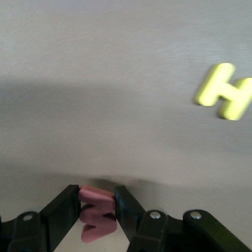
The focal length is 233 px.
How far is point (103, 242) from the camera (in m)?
0.174
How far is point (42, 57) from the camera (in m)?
0.160
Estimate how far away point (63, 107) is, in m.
0.164
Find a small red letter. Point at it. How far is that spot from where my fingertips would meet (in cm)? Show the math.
Where the fingertips would meet: at (97, 193), depth ≈ 16.4 cm
Small red letter: at (97, 213), depth ≈ 14.3 cm
Ahead = object depth − fingertip depth = 14.3 − 16.4 = -2.1 cm
Right of the fingertips ≈ 0.2 cm
Down from the fingertips ≈ 0.5 cm
Distance = √(ahead² + right² + down²) = √((-2.1)² + 0.2² + 0.5²) = 2.2 cm
